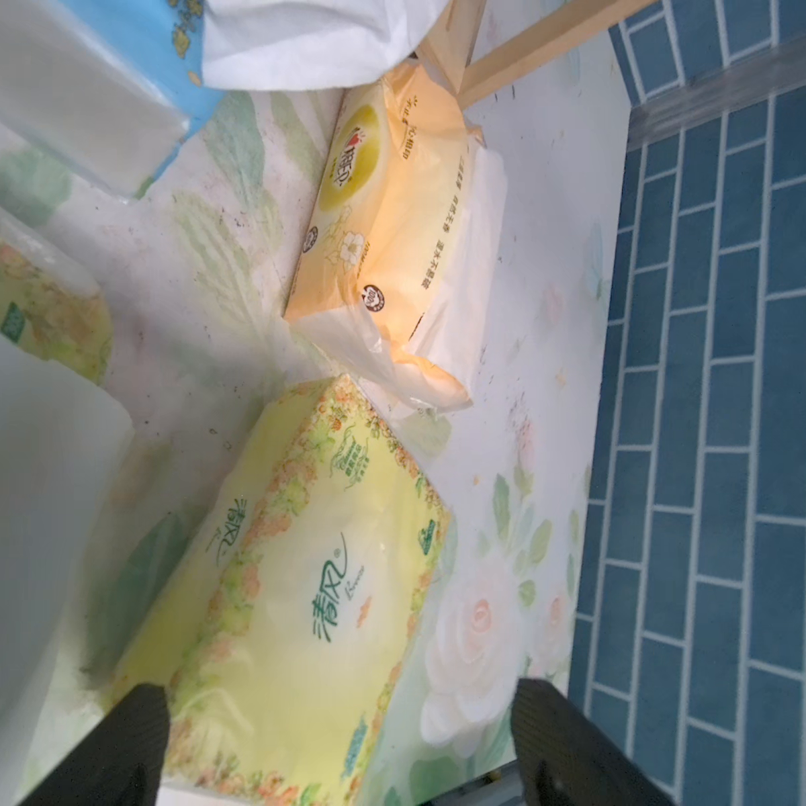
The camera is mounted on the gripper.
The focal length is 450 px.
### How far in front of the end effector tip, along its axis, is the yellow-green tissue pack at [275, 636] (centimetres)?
3.4cm

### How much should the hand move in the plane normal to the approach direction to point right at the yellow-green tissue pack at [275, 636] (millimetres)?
Left 19mm, then down 25mm

